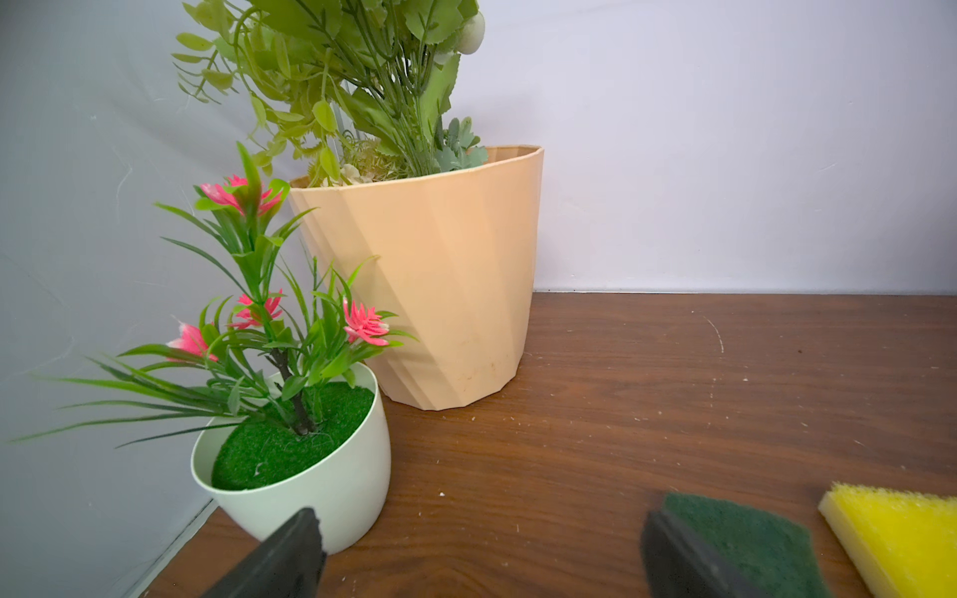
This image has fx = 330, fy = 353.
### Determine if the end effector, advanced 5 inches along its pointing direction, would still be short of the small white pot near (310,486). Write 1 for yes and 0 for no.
0

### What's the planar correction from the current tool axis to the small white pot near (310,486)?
Shift 3.2 inches left and 2.1 inches down.

